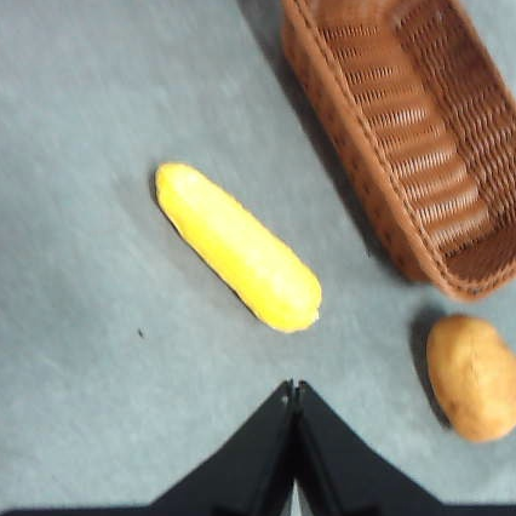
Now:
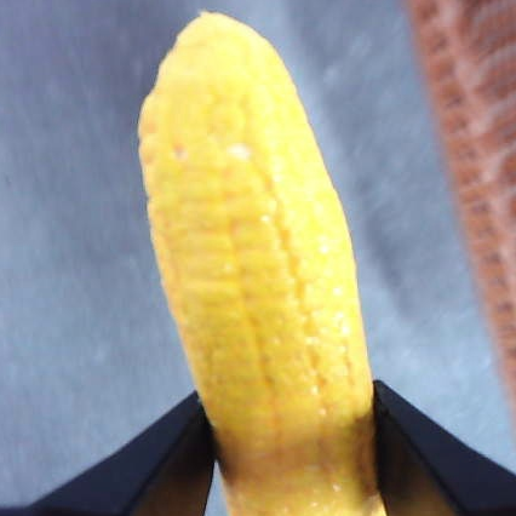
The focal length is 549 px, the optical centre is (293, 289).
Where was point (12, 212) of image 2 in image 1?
[31, 15]
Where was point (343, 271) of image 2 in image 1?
out of view
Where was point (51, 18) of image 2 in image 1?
out of view
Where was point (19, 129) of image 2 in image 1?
out of view
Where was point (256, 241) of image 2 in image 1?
out of view
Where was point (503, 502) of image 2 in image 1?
on the gripper
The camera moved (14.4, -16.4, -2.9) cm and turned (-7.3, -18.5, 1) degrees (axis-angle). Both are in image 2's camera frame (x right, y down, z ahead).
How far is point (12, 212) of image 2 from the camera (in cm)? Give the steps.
Match in image 1: (31, 15)
Lens distortion: small
Corrected for the turn = (31, 15) rotated by (7.3, 18.5, -1) degrees = (210, -43)
Parallax in y = -43 - 212 = -255 px
Pixels from centre = -43 - 289 = -332 px
Depth = (focal length * move down - pixels from centre * move ahead) / parallax = (549 * (-16.4) - (-332) * (-2.9)) / (-255) = (-9003.6 - 962.8) / (-255) = -9966.4 / (-255) = 39.1 cm
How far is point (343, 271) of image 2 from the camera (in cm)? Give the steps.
Match in image 1: out of view, so can't triangulate
Estimated depth ~ 15.7 cm
